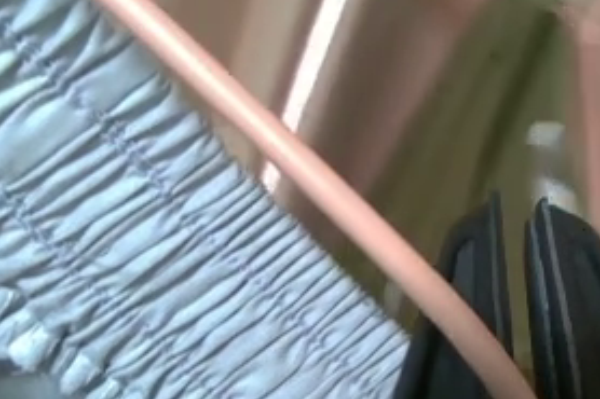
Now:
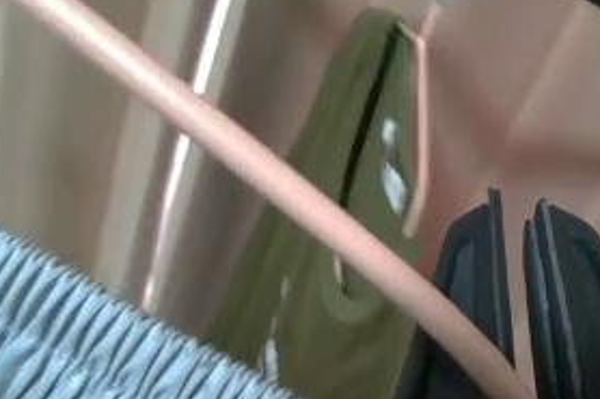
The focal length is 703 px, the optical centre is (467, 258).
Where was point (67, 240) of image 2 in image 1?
hidden
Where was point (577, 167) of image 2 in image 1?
out of view
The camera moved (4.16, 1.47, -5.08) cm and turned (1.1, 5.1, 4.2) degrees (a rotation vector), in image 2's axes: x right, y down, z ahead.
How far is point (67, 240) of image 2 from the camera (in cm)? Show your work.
Same point in image 1: hidden, so can't triangulate
Depth by eye ≈ 73.5 cm
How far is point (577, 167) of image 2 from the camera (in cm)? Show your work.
Same point in image 1: out of view, so can't triangulate
Depth by eye ≈ 50.1 cm
